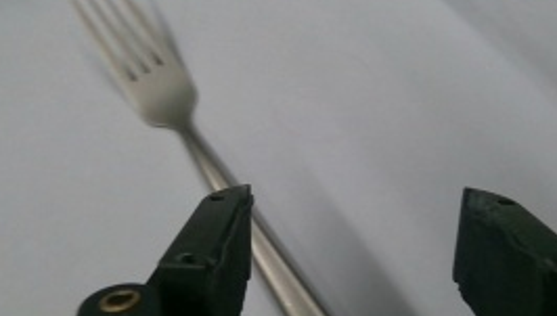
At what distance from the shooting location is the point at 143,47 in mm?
193

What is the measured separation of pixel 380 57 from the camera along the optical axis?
16.8 cm

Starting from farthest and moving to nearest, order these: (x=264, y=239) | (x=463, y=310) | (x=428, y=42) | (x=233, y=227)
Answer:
1. (x=428, y=42)
2. (x=264, y=239)
3. (x=463, y=310)
4. (x=233, y=227)

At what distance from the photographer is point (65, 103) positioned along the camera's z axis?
189 mm

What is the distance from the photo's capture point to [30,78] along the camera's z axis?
0.199m

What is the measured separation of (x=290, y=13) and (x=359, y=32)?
0.098ft

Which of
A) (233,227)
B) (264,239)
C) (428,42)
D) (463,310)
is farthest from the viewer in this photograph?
(428,42)

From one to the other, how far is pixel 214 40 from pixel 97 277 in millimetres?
99

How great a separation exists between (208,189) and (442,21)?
106mm

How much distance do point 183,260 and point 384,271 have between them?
0.258 ft

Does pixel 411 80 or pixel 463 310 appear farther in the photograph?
pixel 411 80

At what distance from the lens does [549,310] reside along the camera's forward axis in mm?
63

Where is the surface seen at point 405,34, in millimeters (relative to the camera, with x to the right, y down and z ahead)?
(48, -46, 170)

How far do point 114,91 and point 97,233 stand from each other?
5.9cm

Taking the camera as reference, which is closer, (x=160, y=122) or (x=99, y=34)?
(x=160, y=122)

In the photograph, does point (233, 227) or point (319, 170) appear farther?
point (319, 170)

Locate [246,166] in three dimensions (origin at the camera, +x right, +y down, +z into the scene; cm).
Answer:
(-1.1, 0.3, 15.9)

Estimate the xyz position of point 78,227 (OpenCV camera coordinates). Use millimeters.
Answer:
(-70, 24, 162)

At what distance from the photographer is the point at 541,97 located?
0.486ft

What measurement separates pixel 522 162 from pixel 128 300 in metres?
0.125

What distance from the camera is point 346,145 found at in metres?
0.155

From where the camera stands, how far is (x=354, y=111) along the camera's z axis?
0.160 meters

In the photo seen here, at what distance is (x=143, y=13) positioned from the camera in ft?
0.662
